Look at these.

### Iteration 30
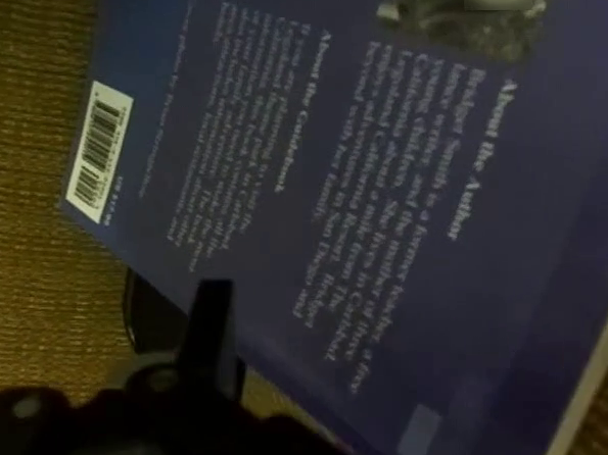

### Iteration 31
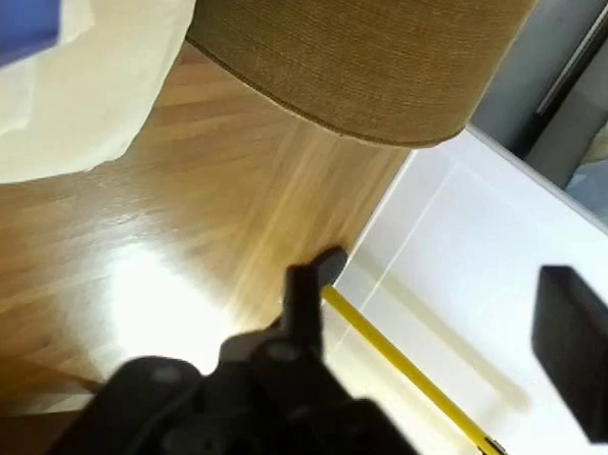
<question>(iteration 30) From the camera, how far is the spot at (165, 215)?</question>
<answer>26.1 centimeters</answer>
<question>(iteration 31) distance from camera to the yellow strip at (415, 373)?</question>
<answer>244.0 centimeters</answer>
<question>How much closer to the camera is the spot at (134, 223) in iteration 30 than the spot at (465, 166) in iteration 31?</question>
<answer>181.1 centimeters</answer>
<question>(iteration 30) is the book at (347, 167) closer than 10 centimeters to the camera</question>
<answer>No</answer>
